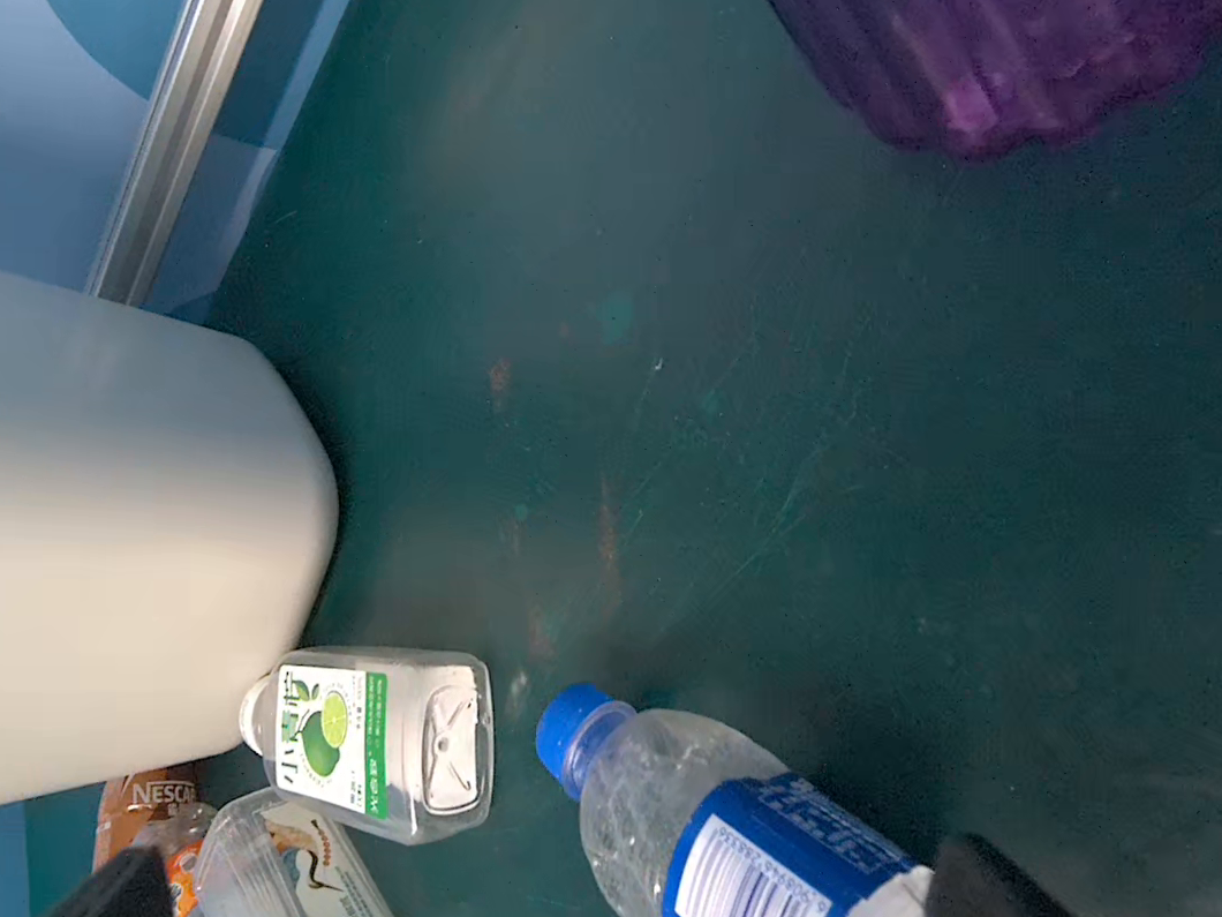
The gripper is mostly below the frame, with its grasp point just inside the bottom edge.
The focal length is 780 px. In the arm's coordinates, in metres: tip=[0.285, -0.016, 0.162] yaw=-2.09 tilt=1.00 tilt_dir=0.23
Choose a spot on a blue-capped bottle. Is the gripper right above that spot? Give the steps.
Blue-capped bottle: pixel (748, 878)
Going straight down, the gripper lands at: (957, 743)
Offset right in the image ~ -0.031 m
Offset up in the image ~ -0.026 m
Image right, in the arm's axes = (cos(yaw), sin(yaw)) = (cos(-2.09), sin(-2.09)) = (-0.496, -0.868)
Image up, in the arm's axes = (-sin(yaw), cos(yaw)) = (0.868, -0.496)
Move = offset right * image right + offset up * image up = -0.031 * (-0.496, -0.868) + (-0.026) * (0.868, -0.496) = (-0.007, 0.040) m
New position = tip + move = (0.285, -0.016) + (-0.007, 0.040) = (0.278, 0.024) m
Length of the move = sqrt((-0.007)**2 + 0.040**2) = 0.041 m
Lined up (within 0.02 m)? 0.041 >= 0.02, so no
